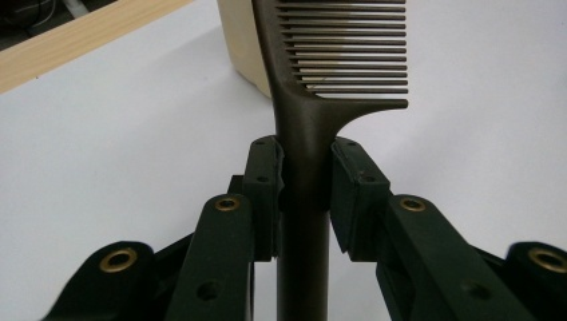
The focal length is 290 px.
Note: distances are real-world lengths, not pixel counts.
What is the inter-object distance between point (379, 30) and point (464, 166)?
171mm

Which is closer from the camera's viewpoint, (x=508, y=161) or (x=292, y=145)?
(x=292, y=145)

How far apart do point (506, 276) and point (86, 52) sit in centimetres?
39.6

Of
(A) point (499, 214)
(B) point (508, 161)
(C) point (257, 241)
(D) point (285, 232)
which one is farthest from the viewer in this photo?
(B) point (508, 161)

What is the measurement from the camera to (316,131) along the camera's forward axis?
97 millimetres

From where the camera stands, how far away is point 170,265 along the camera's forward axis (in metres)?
0.066

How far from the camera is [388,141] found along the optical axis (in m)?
0.232

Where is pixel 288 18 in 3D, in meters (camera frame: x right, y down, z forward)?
(0.002, -0.048, 0.097)

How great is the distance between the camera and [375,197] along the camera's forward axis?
76 mm

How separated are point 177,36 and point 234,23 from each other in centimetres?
11.2

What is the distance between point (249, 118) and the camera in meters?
0.243

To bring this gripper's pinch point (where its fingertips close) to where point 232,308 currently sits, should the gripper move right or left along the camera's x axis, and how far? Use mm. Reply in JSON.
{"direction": "left", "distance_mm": 19}

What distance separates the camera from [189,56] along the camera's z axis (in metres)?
0.282

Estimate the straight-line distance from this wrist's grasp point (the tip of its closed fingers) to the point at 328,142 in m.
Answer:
0.019

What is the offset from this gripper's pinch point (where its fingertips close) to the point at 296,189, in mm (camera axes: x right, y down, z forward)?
(-6, 3, -14)

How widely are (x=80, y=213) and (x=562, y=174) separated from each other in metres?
0.354

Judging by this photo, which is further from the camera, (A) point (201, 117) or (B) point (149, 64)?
(B) point (149, 64)

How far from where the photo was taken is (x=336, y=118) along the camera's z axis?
0.097 m

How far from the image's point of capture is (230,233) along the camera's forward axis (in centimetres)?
6.1

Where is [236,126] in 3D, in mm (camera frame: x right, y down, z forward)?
(-38, -28, 238)

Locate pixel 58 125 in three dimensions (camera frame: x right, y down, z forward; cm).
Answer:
(-18.7, -2.9, 23.9)

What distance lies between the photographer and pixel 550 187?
0.696 feet

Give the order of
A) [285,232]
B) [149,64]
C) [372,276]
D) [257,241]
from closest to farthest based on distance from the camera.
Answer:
[257,241]
[285,232]
[372,276]
[149,64]

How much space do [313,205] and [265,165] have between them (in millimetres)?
24

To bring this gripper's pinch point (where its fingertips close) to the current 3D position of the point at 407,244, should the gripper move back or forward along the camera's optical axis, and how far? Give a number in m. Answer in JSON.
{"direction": "back", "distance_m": 0.052}

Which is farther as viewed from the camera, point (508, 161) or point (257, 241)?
point (508, 161)
